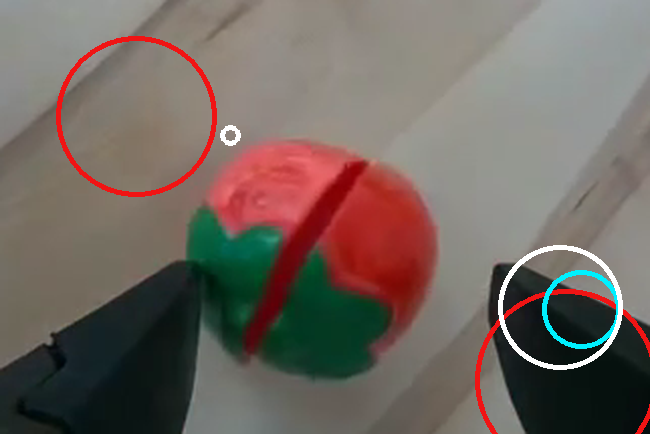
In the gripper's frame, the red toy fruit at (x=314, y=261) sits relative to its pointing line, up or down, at 0.3 inches up.
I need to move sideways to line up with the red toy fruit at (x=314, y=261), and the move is 0.2 inches left.
